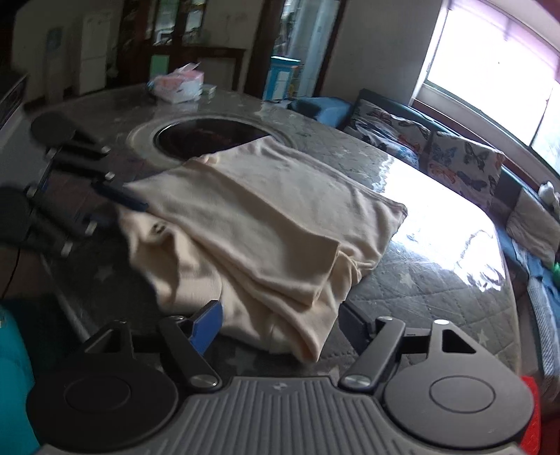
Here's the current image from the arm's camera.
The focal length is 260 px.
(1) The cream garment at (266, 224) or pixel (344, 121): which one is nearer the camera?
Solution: the cream garment at (266, 224)
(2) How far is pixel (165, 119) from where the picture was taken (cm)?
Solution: 46.6 centimeters
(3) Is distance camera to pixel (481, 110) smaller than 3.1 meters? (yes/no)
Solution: yes
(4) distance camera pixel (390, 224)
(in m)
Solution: 0.321 meters
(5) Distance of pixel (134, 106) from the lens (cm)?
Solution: 51.2 centimeters
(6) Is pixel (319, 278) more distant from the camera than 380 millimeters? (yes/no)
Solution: no
